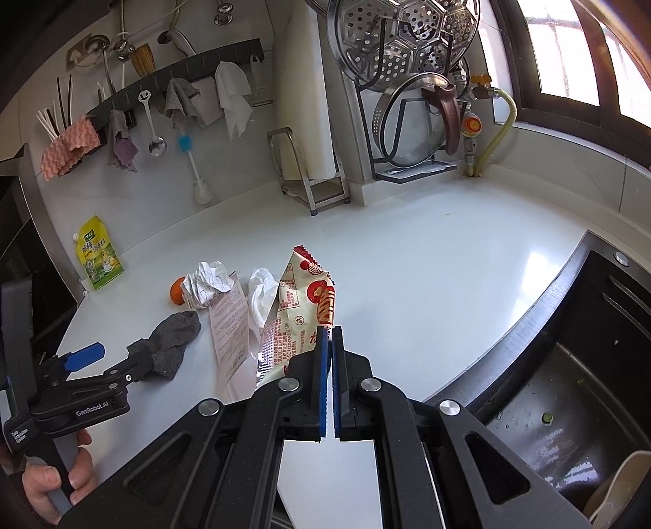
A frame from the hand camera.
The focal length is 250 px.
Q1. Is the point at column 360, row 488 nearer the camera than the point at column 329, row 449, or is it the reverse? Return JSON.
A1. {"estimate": "point at column 360, row 488"}

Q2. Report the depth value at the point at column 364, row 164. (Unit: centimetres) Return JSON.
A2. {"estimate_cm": 40.7}

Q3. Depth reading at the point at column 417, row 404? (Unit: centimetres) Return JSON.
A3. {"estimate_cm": 7.1}

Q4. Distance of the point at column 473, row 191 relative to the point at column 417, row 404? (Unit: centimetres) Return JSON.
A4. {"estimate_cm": 47.9}

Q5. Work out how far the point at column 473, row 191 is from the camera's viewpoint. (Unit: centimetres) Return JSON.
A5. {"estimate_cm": 41.4}

